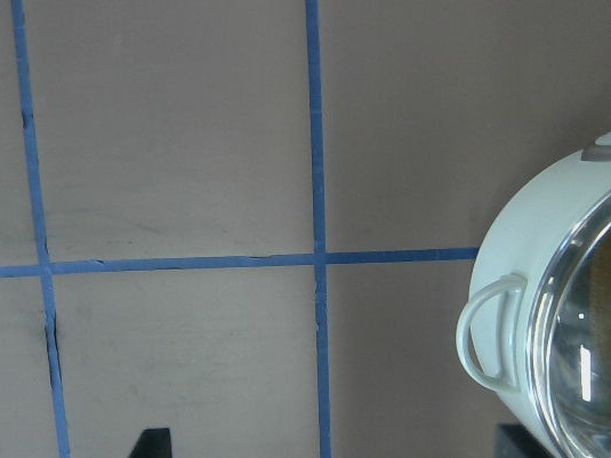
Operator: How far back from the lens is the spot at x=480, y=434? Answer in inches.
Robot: 18.0 inches.
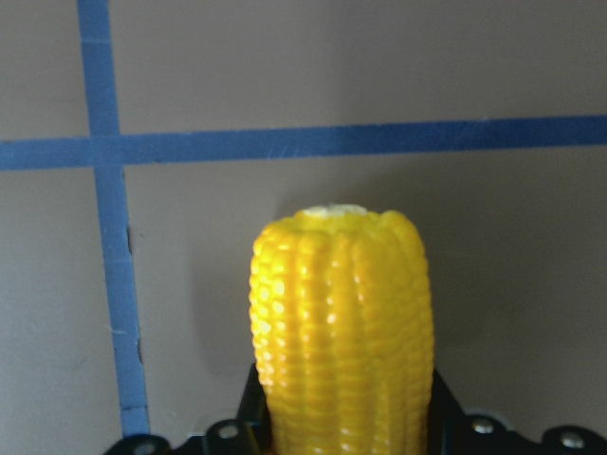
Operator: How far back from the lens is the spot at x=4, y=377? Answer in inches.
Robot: 6.1 inches.
